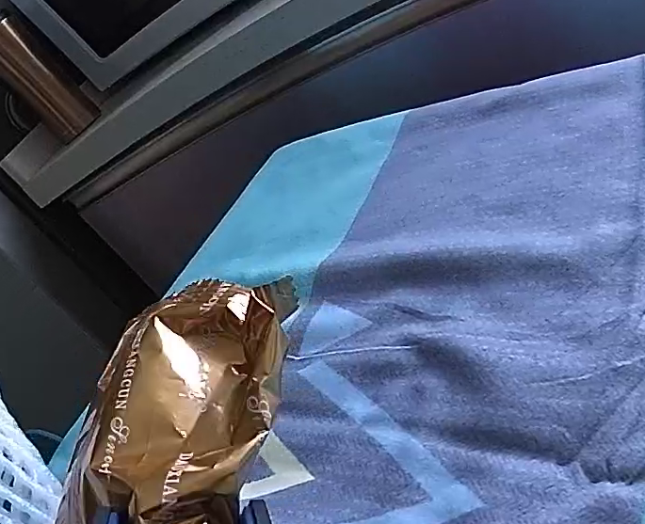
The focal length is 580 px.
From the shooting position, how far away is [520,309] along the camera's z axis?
0.672ft

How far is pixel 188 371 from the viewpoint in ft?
0.425

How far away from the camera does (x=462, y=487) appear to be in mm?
161

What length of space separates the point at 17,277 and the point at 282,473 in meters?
0.591

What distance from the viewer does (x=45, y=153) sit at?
69.9cm

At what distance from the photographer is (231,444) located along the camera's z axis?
0.383 feet

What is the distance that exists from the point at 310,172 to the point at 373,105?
0.204 metres

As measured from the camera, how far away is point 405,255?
0.257m

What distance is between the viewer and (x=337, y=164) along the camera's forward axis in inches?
14.58

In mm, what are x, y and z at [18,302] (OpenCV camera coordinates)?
(-400, 44, 690)

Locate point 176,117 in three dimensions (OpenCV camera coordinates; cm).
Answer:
(-14.9, -16.0, 60.0)

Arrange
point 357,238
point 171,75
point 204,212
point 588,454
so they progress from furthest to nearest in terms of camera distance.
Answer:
point 204,212 → point 171,75 → point 357,238 → point 588,454

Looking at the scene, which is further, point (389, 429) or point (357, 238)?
point (357, 238)

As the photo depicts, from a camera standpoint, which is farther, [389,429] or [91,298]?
[91,298]

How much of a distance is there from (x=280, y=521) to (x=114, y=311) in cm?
64.2

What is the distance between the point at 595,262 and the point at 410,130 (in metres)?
0.175

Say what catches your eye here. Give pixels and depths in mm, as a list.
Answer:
- crumpled gold foil wrapper (182, 418): 120 mm

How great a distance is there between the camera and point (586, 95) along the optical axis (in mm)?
276
